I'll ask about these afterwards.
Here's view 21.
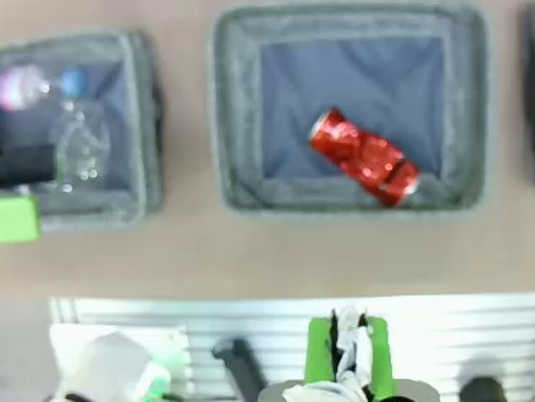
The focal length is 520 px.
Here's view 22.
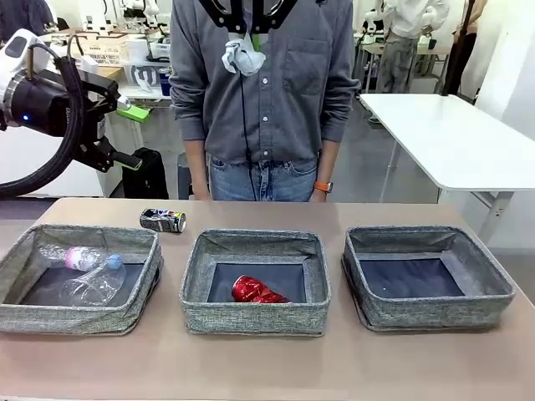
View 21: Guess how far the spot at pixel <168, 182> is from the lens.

~25.1 inches

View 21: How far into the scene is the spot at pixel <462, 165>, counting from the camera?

~22.2 inches

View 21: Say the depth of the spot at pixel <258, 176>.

~24.0 inches

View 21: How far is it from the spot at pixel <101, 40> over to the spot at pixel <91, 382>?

~18.9 inches

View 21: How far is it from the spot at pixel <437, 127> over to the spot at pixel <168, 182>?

~12.9 inches

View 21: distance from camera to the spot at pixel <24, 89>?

~23.1 inches

